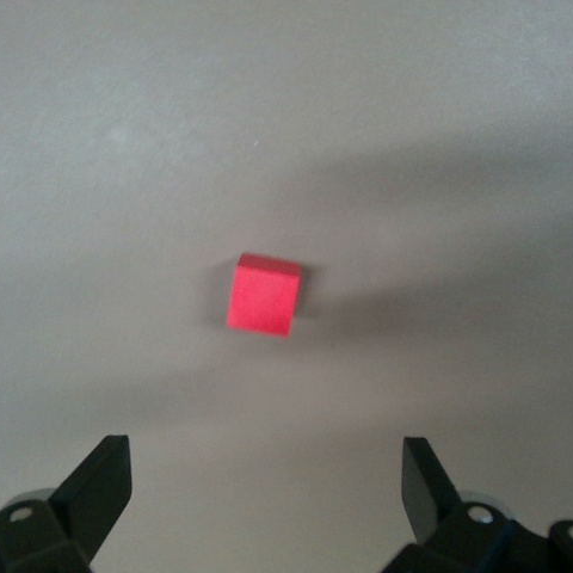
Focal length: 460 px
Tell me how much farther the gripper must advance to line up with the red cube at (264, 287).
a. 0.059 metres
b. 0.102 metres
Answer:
b.
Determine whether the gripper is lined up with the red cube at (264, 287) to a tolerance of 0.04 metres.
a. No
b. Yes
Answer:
a.
